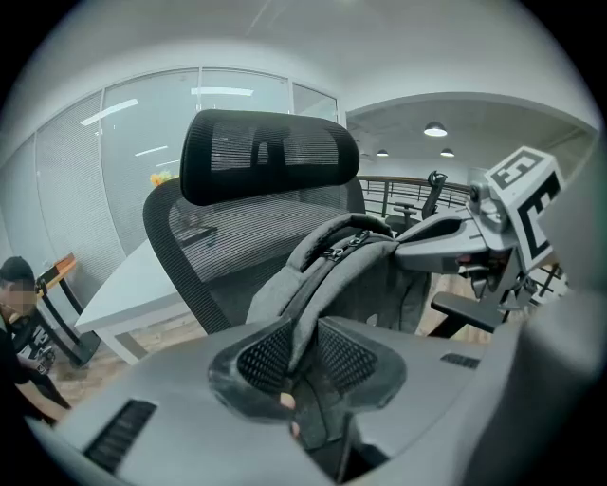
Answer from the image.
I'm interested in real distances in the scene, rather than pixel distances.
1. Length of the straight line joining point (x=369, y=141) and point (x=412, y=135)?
1.63 meters
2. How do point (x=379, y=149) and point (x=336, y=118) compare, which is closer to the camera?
point (x=336, y=118)
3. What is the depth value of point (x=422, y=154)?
3.66 meters
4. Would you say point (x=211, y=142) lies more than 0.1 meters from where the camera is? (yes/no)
yes
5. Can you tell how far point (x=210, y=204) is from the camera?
0.21 meters
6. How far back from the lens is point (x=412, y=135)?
3.53 meters
